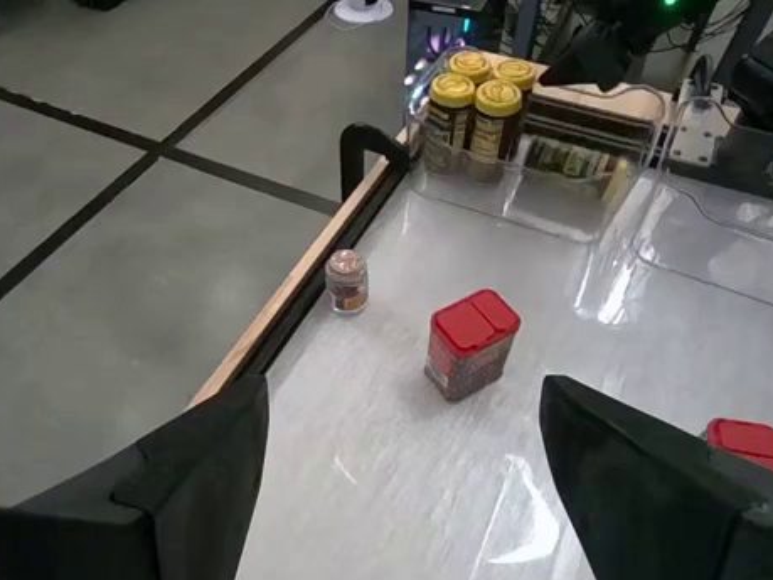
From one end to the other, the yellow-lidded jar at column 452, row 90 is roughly 110 millimeters.
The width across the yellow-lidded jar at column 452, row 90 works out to 51 millimeters.
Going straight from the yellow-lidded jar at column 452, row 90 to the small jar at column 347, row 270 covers 246 millimeters.
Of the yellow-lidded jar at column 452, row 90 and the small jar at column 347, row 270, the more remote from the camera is the yellow-lidded jar.
